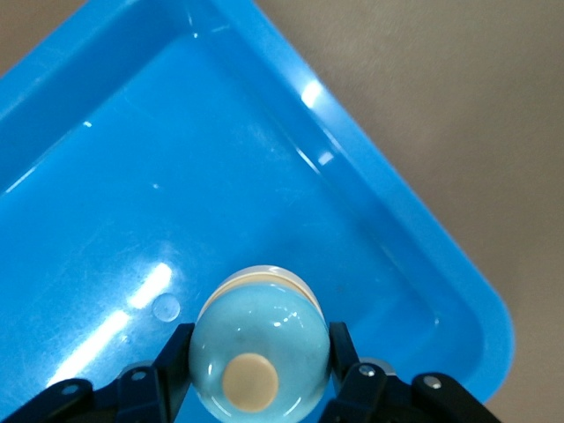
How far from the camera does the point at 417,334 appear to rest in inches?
7.48

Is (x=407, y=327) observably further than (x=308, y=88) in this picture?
Yes

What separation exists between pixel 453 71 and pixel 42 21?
230 mm

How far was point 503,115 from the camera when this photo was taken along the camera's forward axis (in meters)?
0.189

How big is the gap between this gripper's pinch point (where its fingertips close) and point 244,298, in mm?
37

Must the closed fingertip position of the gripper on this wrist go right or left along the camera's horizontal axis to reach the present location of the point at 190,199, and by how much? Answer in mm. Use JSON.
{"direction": "left", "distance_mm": 41}

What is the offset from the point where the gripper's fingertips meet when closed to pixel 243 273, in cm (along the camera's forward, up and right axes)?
(-0.2, 3.1, -0.8)

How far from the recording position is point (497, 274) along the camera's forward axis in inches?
7.53

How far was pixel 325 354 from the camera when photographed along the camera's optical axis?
13.5 cm

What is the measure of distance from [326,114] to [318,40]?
5.8 centimetres

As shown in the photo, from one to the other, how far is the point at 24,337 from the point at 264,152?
0.559 ft

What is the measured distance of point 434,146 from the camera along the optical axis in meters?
0.190

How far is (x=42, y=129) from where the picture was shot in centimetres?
17.4

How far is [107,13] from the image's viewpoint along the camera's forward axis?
0.155m

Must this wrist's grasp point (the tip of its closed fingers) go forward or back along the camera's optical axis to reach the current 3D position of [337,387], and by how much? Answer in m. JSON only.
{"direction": "back", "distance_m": 0.040}

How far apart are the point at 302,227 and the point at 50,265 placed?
0.143 meters

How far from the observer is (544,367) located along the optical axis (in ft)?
0.633

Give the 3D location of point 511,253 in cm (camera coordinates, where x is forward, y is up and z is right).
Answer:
(19.1, -2.3, 12.9)

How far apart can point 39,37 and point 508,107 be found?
10.39 inches

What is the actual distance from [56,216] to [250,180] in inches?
4.34

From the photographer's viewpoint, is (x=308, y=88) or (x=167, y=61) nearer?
(x=308, y=88)

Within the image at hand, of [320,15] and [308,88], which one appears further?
[320,15]

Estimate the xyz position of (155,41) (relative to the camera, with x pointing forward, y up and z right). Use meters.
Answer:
(0.177, 0.089, -0.067)

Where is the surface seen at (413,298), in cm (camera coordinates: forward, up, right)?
(18.9, -4.8, 7.2)

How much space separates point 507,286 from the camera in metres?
0.191
